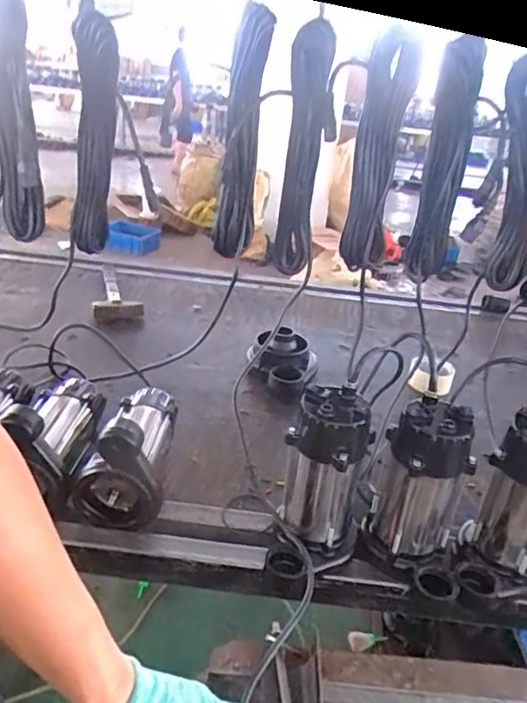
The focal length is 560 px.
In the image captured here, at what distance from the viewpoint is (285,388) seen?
1.09 m

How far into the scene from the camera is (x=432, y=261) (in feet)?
2.94

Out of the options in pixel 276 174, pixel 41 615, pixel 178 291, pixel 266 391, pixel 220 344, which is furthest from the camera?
pixel 178 291

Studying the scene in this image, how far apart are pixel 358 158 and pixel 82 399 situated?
1.783 ft

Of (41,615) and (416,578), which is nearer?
(41,615)

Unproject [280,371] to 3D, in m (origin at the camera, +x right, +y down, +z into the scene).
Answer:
(0.034, 0.039, 1.117)

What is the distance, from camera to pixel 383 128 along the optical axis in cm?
60.3

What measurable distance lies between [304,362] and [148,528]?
50.3cm

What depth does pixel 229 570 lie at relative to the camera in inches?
28.96

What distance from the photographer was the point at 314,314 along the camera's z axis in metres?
1.50

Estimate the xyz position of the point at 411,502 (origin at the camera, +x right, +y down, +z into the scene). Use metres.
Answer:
(0.185, 0.188, 0.695)

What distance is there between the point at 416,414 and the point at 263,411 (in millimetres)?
422

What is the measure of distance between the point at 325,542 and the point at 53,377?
1.981ft

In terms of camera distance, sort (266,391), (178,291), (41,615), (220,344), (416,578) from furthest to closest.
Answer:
1. (178,291)
2. (220,344)
3. (266,391)
4. (416,578)
5. (41,615)

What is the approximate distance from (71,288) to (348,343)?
2.317ft

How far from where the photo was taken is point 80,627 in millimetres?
417

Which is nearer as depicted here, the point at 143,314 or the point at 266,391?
the point at 266,391

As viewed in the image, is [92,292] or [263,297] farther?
[263,297]

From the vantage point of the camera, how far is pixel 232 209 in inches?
32.92

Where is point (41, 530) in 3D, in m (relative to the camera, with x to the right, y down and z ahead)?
(-0.175, 0.140, 0.437)

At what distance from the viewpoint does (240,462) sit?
0.90 m

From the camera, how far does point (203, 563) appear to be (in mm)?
740

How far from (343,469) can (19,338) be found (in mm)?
798
